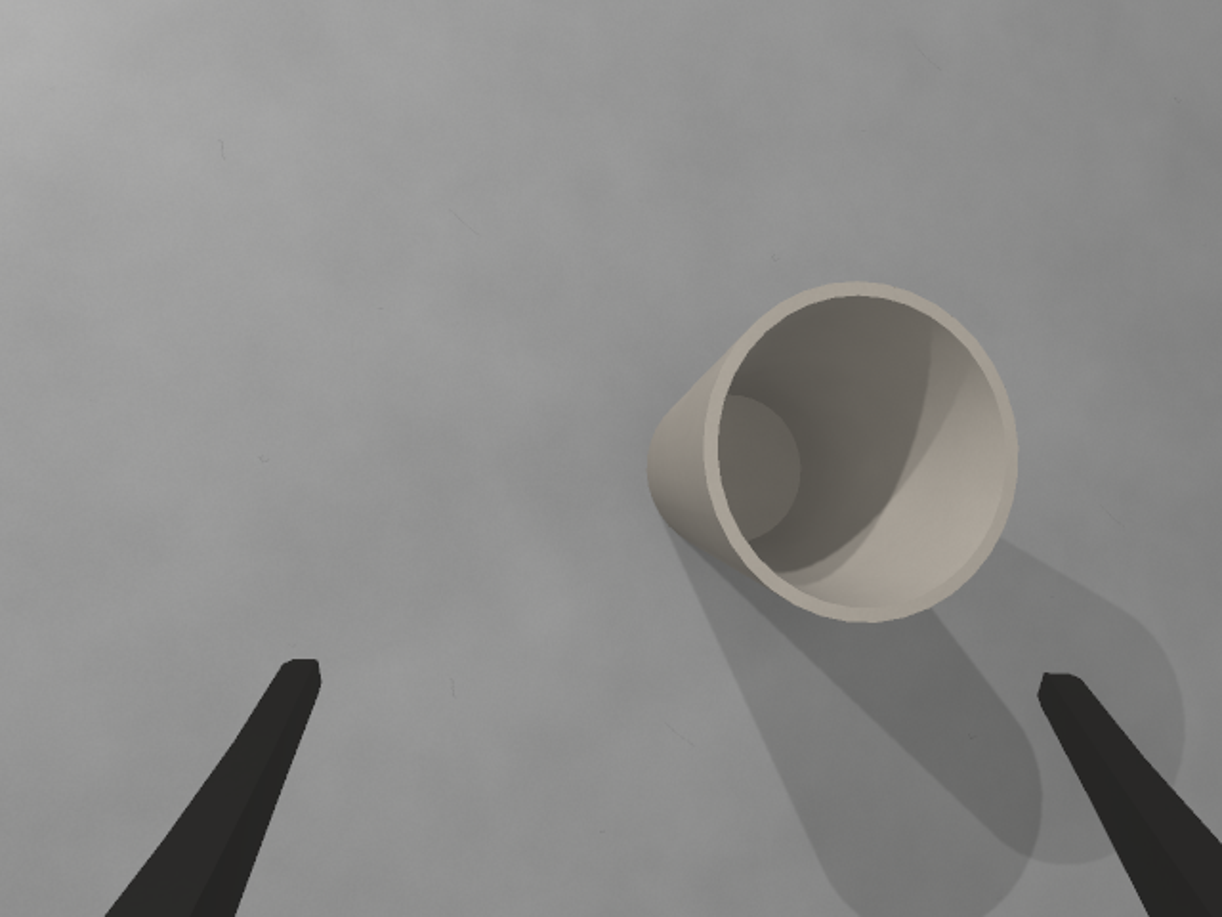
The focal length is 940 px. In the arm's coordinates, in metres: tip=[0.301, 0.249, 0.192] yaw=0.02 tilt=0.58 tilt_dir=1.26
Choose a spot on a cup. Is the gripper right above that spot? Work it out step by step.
Cup: pixel (844, 453)
Spot straight below the gripper: (540, 591)
Gap right in the image ≈ 0.080 m
Gap up in the image ≈ 0.039 m
Image right, in the arm's axes = (cos(yaw), sin(yaw)) = (cos(0.02), sin(0.02)) = (1.000, 0.020)
Image up, in the arm's axes = (-sin(yaw), cos(yaw)) = (-0.020, 1.000)
Move = gap right × image right + gap up × image up = 0.080 × (1.000, 0.020) + 0.039 × (-0.020, 1.000) = (0.079, 0.041) m
Goal = tip + move = (0.301, 0.249) + (0.079, 0.041) = (0.380, 0.290) m
Length of the move = √(0.079² + 0.041²) = 0.089 m
Lined up (within 0.02 m)? 0.089 ≥ 0.02, so no
